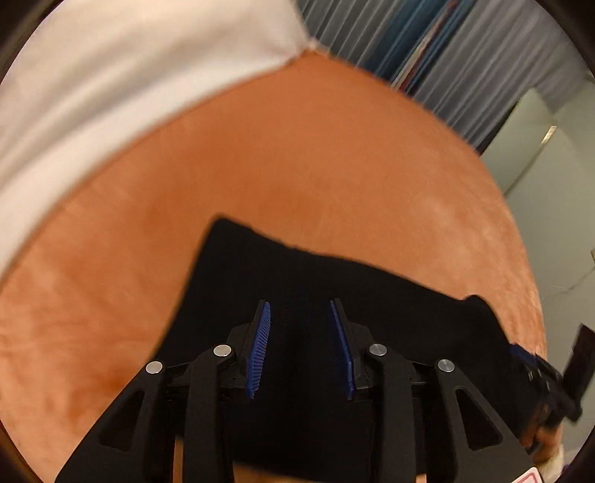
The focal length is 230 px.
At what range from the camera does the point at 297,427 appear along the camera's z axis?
0.437 ft

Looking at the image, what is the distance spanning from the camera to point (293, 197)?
26.8 cm

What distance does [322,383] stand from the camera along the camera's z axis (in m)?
0.159

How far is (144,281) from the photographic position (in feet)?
0.531

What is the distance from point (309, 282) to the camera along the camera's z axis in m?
0.211

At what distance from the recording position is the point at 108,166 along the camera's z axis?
19.9 cm

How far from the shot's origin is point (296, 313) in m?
0.191

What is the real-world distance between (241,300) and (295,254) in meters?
0.071

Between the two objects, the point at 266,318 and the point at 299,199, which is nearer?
the point at 266,318

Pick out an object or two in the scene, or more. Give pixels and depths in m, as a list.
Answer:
- black pants [298, 282]: 0.208 m
- orange bedspread [298, 156]: 0.315 m

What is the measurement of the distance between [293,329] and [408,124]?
0.811 meters

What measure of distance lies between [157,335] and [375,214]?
0.292 metres

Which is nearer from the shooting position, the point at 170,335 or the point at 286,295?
the point at 170,335

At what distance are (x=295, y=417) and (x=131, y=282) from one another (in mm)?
169

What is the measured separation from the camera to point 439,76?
3.721 feet

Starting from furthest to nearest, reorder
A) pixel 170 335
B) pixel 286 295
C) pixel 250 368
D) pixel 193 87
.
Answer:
1. pixel 193 87
2. pixel 286 295
3. pixel 170 335
4. pixel 250 368

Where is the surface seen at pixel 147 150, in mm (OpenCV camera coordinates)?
(-194, -127, 232)

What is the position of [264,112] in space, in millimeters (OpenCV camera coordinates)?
(-60, -245, 359)
